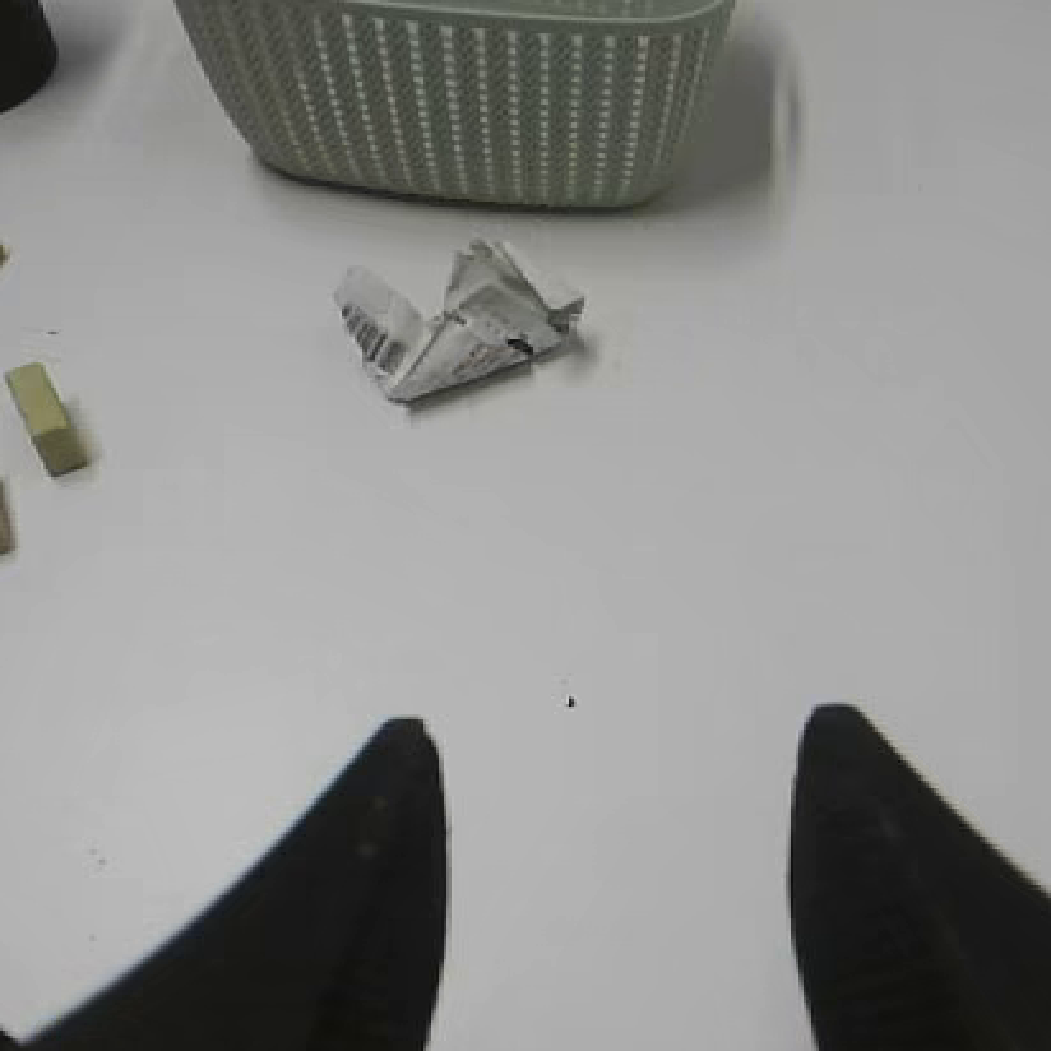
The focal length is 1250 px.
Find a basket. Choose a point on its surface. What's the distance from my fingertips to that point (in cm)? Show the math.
Where the fingertips would meet: at (626, 806), depth ≈ 12.1 cm
Basket: at (506, 93), depth ≈ 43.6 cm
Ahead = object depth - fingertip depth = 43.6 - 12.1 = 31.5 cm
Right of the fingertips ≈ -4.5 cm
Down from the fingertips ≈ -18.2 cm
Total distance = √(ahead² + right² + down²) = √(31.5² + (-4.5)² + (-18.2)²) = 36.7 cm
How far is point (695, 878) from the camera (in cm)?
34.2
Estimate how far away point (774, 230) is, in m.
0.492
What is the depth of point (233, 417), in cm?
42.6
